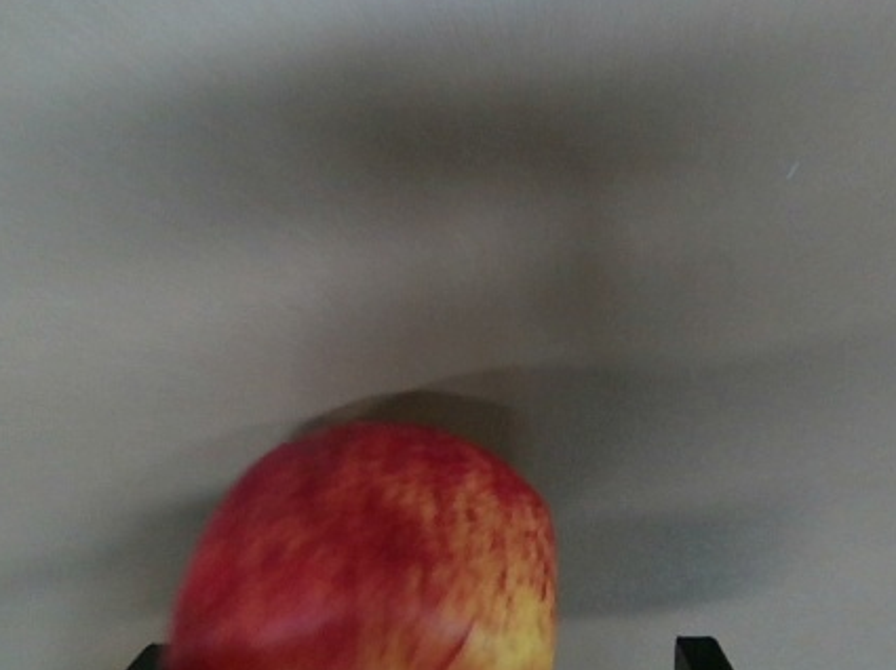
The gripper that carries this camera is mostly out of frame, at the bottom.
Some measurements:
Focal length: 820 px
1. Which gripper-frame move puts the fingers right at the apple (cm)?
Shift 0.7 cm to the left, 2.7 cm up and 4.4 cm back.
